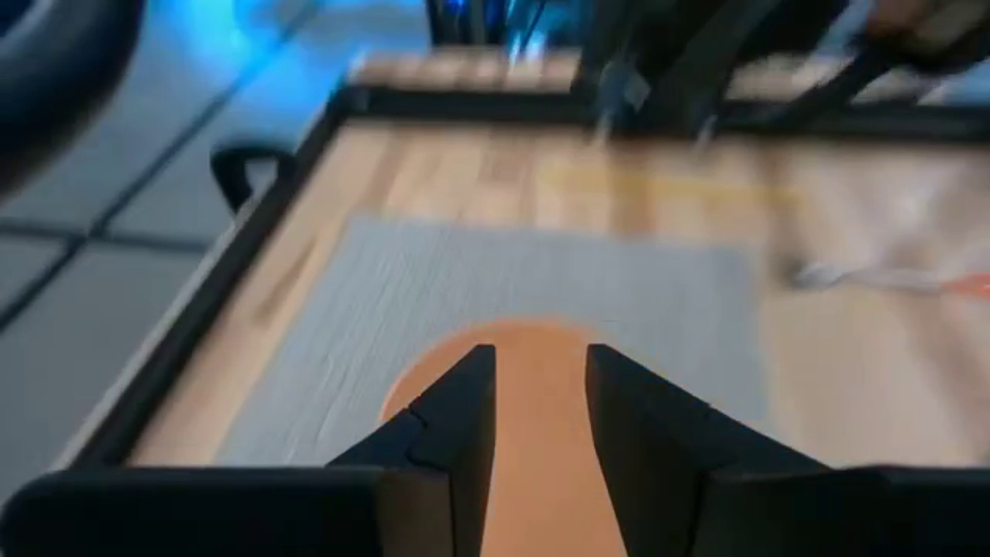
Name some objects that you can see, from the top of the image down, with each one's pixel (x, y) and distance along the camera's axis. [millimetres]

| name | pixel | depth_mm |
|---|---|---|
| yellow strip | [579, 177] | 512 |
| metal utensil | [815, 274] | 411 |
| gray placemat | [389, 293] | 417 |
| orange round plate | [548, 495] | 280 |

